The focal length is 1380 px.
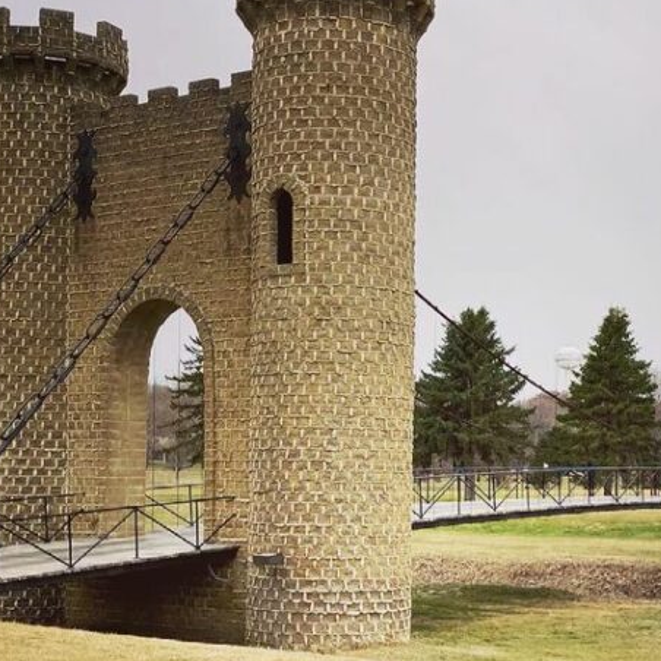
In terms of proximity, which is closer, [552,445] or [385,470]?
[385,470]

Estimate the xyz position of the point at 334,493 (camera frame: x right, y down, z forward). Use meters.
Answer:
(0.05, 2.28, 19.26)

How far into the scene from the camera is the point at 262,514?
19.7 m

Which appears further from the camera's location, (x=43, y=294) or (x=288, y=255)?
(x=43, y=294)

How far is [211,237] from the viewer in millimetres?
22487

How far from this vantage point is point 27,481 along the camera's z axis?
23.7m

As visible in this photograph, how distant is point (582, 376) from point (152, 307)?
122 feet

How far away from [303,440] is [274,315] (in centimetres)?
189

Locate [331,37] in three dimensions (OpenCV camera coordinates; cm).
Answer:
(5, -410, 2010)

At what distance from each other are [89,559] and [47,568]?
1.11 metres

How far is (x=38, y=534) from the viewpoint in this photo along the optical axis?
23.4m

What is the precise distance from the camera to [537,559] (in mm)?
36437

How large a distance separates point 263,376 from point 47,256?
243 inches

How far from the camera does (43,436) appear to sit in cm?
2386

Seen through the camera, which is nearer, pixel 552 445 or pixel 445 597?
pixel 445 597

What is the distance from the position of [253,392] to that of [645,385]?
132ft

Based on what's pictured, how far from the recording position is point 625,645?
20061 mm

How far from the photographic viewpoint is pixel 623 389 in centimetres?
5759

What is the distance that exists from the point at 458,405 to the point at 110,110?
37073 mm

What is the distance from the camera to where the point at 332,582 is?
754 inches

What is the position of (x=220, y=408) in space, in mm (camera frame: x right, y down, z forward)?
(-1729, 1254, 22152)

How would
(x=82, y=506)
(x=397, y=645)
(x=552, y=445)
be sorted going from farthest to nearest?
(x=552, y=445) → (x=82, y=506) → (x=397, y=645)

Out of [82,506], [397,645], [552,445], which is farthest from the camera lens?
[552,445]
